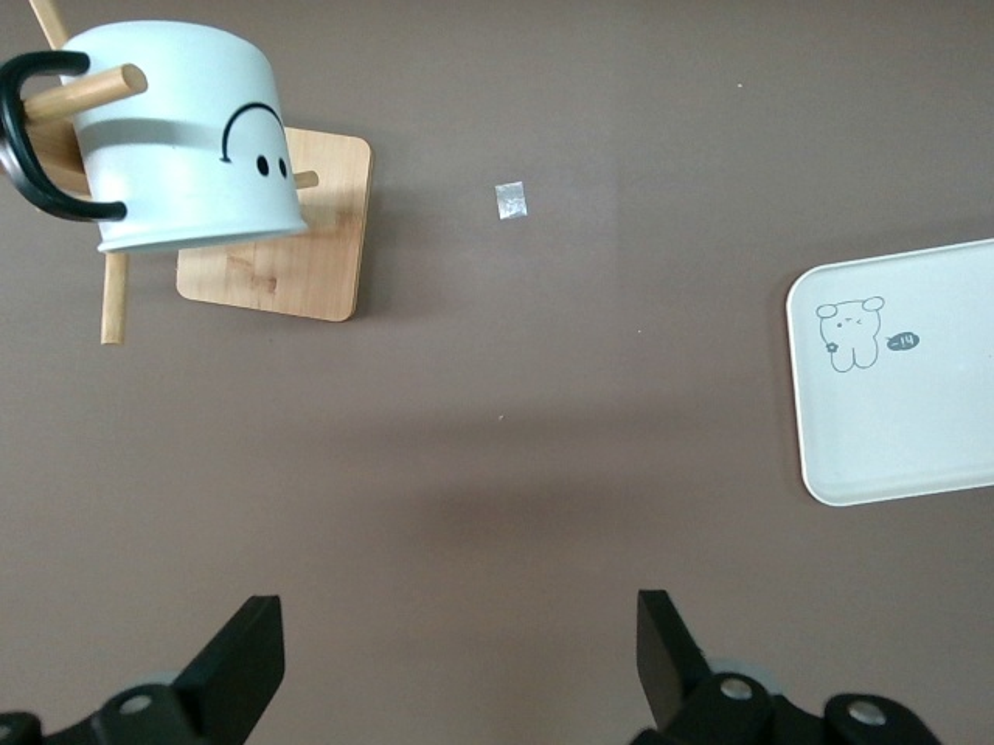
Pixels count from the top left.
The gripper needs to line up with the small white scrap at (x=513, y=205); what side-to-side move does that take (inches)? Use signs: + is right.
0.8

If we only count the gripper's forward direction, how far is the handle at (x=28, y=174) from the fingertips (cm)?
5.6

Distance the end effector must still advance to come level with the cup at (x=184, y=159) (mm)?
90

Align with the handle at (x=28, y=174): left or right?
left

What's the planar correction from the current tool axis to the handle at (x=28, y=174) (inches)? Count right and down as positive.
-6.1, -5.1

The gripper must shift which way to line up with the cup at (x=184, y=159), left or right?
left

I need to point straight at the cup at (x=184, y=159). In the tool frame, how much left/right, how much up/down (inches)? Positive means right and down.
-4.7, -5.7

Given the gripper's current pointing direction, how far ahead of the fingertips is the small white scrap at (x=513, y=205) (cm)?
37.7

